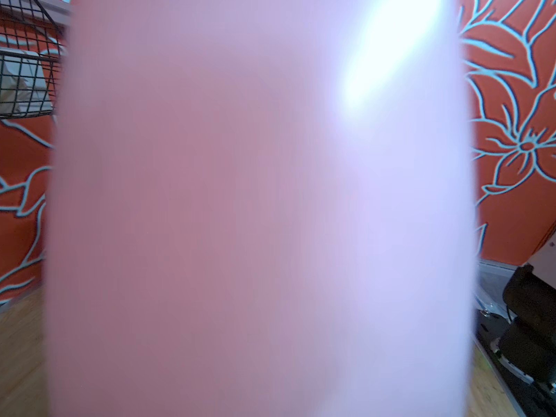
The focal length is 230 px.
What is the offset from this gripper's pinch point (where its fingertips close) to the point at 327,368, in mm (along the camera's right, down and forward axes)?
(21, -3, -25)

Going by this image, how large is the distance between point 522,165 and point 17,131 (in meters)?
0.973

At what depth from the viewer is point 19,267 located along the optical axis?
0.354 meters

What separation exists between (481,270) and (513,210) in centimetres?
15.6

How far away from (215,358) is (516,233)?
827 mm

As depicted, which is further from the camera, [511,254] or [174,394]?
[511,254]

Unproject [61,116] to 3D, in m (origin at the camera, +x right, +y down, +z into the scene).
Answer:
(-0.065, -0.026, 0.065)

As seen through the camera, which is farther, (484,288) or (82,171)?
(484,288)

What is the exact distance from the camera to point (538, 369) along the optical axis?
1.203 ft

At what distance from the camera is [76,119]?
0.063 meters

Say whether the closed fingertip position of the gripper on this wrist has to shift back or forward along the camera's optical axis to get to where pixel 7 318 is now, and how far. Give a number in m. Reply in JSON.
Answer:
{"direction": "forward", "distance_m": 0.209}

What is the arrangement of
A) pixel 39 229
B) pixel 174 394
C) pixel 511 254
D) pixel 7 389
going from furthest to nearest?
1. pixel 511 254
2. pixel 39 229
3. pixel 7 389
4. pixel 174 394

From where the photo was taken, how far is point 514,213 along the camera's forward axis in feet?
1.990

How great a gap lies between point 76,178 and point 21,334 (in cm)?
40.0

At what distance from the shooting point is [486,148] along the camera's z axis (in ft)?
1.846

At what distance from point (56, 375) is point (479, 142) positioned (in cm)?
74.4

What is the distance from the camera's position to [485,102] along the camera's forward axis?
0.530 m

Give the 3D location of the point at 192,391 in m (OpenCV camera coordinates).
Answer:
(-0.030, 0.060, 0.081)

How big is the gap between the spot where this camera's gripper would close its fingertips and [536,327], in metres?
0.461

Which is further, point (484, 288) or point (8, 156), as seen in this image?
point (484, 288)

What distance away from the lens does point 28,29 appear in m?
0.300

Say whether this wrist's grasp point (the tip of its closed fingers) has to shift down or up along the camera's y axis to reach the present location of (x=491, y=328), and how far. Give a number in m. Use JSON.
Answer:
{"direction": "down", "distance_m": 0.149}

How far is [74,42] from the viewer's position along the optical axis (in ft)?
0.212

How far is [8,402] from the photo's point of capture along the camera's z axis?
0.233m

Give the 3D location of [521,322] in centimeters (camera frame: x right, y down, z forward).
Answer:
(36.1, 16.0, 37.9)

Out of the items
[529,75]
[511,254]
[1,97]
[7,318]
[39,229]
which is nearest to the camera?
[1,97]

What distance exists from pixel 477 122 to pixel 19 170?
879 mm
